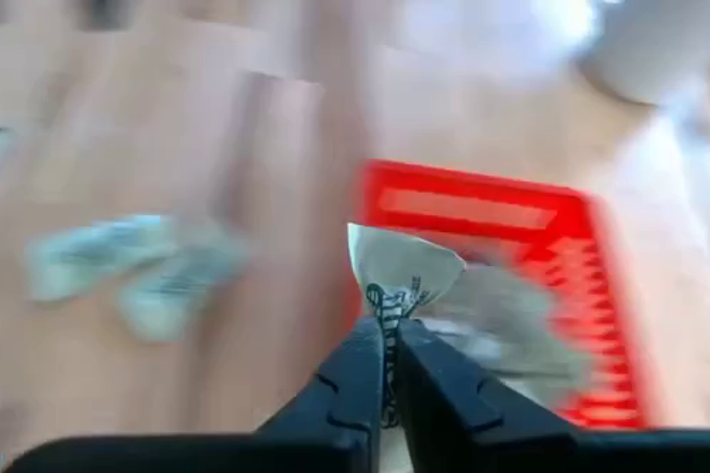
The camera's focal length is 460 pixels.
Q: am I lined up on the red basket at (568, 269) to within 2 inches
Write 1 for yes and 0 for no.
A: 0
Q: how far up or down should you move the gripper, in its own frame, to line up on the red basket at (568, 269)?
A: 1.0 inches down
